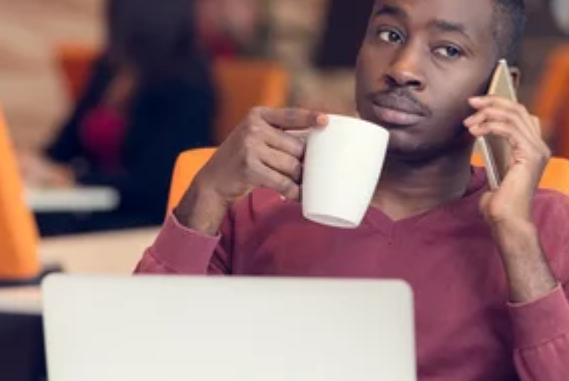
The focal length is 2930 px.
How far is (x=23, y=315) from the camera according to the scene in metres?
5.13

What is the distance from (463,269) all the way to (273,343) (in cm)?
76

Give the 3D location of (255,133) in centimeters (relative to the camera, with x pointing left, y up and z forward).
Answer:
(3, 5, 279)

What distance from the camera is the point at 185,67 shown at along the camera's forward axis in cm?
704

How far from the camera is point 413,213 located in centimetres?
300

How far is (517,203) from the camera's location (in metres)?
2.74

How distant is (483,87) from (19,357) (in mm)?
2433

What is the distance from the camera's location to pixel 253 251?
3.09 meters

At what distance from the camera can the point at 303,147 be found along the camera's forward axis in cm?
278

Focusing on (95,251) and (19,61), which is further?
(19,61)

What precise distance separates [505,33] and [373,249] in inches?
10.0

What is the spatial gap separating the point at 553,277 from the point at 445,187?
0.90ft

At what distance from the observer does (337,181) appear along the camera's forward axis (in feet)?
8.66

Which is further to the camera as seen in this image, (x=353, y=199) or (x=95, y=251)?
(x=95, y=251)

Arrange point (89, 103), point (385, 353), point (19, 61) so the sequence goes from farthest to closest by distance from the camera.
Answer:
point (19, 61)
point (89, 103)
point (385, 353)

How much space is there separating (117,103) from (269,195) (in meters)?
4.02

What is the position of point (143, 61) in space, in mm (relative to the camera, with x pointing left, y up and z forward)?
(339, 311, 7041)

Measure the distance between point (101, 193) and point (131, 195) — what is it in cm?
24

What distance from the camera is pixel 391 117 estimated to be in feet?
9.37

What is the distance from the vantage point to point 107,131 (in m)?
7.55

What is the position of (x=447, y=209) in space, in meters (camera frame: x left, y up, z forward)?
(-0.17, -0.02, 2.99)

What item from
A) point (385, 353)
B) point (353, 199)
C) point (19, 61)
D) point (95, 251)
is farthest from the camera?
point (19, 61)
